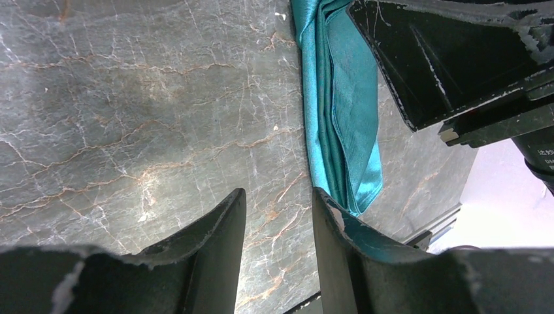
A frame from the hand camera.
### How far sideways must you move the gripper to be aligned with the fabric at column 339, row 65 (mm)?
47 millimetres right

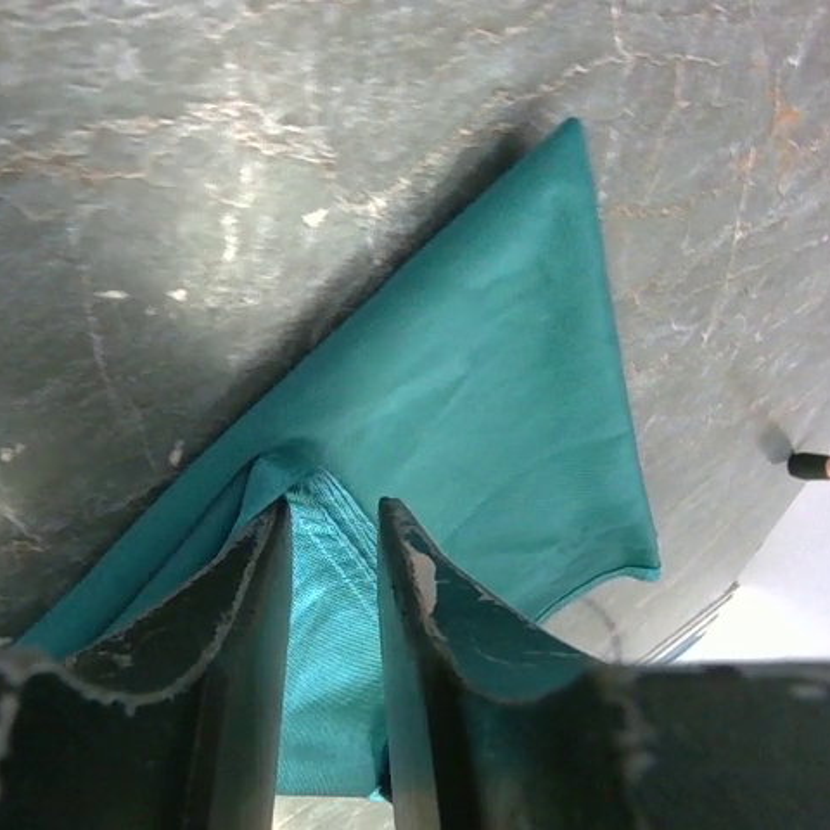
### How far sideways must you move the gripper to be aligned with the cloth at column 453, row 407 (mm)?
30 millimetres right

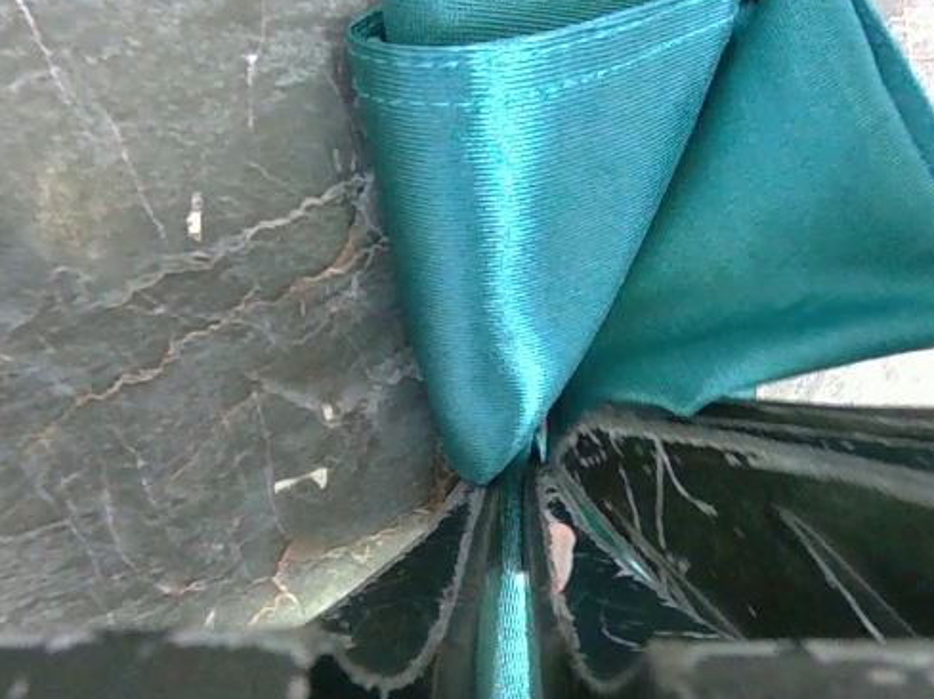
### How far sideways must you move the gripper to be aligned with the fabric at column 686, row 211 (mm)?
29 millimetres right

